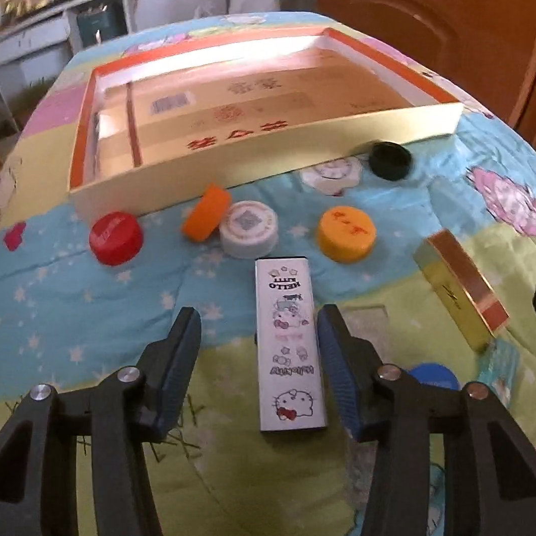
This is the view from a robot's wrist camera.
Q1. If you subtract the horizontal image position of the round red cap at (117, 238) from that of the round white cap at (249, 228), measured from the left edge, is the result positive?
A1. yes

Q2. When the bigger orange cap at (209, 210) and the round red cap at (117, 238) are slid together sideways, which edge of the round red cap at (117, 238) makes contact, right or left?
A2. right

